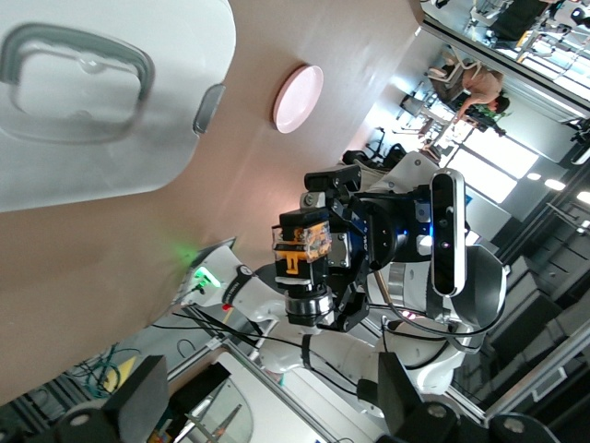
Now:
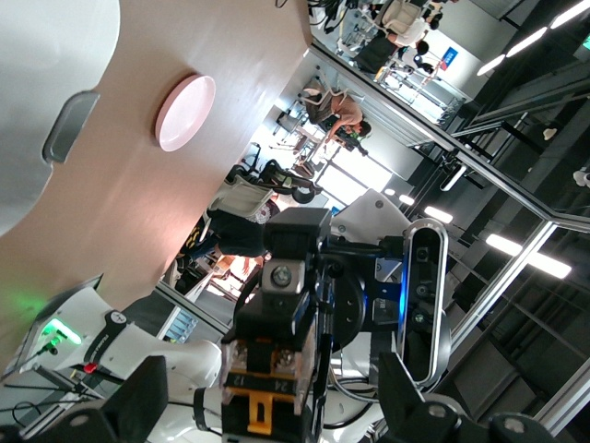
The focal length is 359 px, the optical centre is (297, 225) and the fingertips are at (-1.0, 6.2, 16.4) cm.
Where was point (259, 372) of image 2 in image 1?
[289, 241]
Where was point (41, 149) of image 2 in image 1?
[192, 123]
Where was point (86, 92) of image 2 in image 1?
[217, 85]
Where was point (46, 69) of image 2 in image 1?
[196, 77]
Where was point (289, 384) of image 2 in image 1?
[302, 246]
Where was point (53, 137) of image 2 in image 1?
[198, 117]
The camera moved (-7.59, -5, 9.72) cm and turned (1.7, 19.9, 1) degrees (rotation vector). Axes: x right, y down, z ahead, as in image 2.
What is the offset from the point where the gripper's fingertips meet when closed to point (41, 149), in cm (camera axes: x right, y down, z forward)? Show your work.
Same point in image 1: (192, 123)
Lens distortion: small
Without the rotation = (192, 123) rotated by (-1.7, -19.9, -1) degrees = (34, 120)
Disparity in y = 120 - 149 = -29 px
Pixels from centre = 120 - 225 = -105 px
Depth = (focal length * move down - pixels from centre * move ahead) / disparity = (359 * (-5) - (-105) * 9.72) / (-29) = (-1795 - (-1020.6)) / (-29) = -774.4 / (-29) = 26.7 cm
Right of the camera ≈ -19.4 cm
Down from the camera ≈ -5.8 cm
Offset = (right, down, depth) - fingertips = (-19.4, -5.8, 26.7) - (-1.0, 6.2, 16.4) = (-18.4, -12.0, 10.3) cm
If I closed now, would that point be between the fingertips? no
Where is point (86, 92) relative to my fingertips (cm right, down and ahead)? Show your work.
Same point in image 1: (217, 85)
Lens distortion: small
Without the rotation = (217, 85) rotated by (-1.7, -19.9, -1) degrees = (68, 79)
Disparity in x = 68 - 86 = -18 px
Pixels from centre = 68 - 297 = -229 px
Depth = (focal length * move right - pixels from centre * move ahead) / disparity = (359 * (-7.59) - (-229) * 9.72) / (-18) = (-2724.81 - (-2225.88)) / (-18) = -498.93 / (-18) = 27.7 cm
Right of the camera ≈ -16.6 cm
Down from the camera ≈ -10.4 cm
Offset = (right, down, depth) - fingertips = (-16.6, -10.4, 27.7) - (-1.0, 6.2, 16.4) = (-15.6, -16.6, 11.3) cm
If I closed now, would that point be between the fingertips? no
